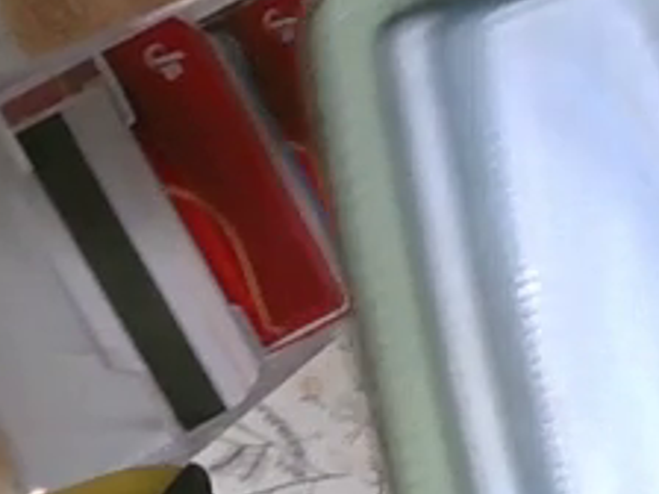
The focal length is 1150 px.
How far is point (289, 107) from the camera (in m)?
0.329
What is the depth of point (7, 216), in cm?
27.6
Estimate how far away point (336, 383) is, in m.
0.398
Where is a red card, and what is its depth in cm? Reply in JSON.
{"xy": [207, 145], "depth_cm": 30.1}
